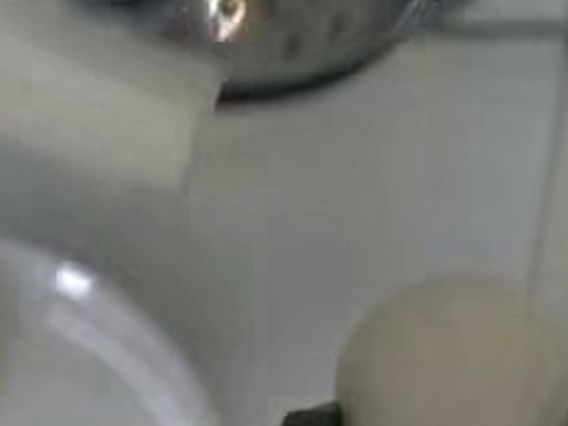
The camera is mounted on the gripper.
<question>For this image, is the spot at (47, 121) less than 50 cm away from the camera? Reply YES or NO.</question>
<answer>YES</answer>
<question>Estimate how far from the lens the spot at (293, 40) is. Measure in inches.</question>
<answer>Roughly 14.5 in</answer>
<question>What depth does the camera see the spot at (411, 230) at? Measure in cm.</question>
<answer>Roughly 54.3 cm</answer>
